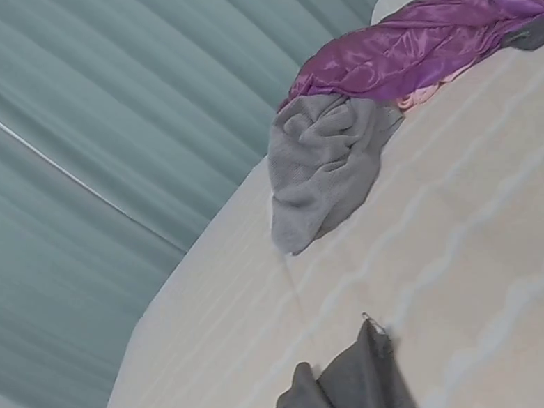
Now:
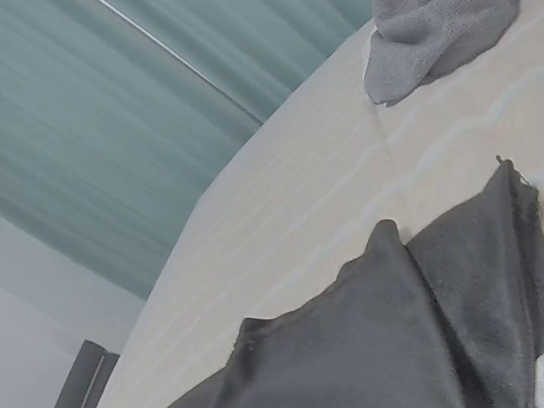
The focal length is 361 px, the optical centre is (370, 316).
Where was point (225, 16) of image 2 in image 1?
[138, 152]
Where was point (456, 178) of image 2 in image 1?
[344, 325]
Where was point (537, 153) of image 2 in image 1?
[390, 303]
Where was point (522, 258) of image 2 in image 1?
[382, 383]
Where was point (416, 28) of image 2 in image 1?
[304, 198]
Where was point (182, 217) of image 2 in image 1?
[115, 347]
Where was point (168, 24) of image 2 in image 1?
[86, 162]
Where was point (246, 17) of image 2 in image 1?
[158, 152]
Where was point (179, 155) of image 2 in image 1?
[106, 287]
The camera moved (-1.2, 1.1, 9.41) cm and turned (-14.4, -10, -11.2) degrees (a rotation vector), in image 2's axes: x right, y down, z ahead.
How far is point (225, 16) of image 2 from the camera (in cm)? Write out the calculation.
In image 1: (138, 152)
Lens distortion: too large to triangulate
Depth: about 115.7 cm
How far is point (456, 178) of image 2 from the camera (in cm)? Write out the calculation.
In image 1: (344, 325)
Lens distortion: too large to triangulate
Depth: about 18.7 cm
